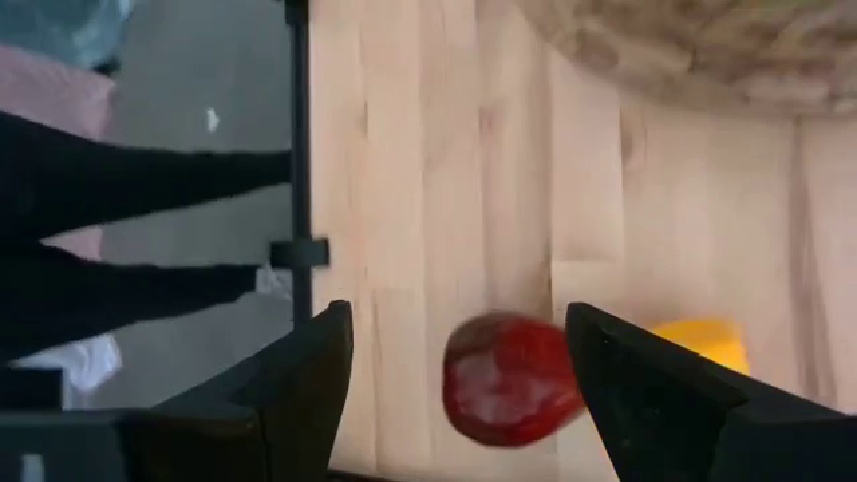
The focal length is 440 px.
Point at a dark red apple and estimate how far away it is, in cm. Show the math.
Position in the image: (513, 400)
Endpoints: (488, 315), (525, 444)
Span in pixels = sqrt((525 - 488)^2 + (444 - 315)^2) = 134 px
Real span ≈ 7.3 cm
Depth = focal length * real span / span in pixels = 440 * 7.3 / 134 = 24.0 cm
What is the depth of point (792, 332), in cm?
24.1
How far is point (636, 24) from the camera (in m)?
0.27
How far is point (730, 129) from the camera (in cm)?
25.4
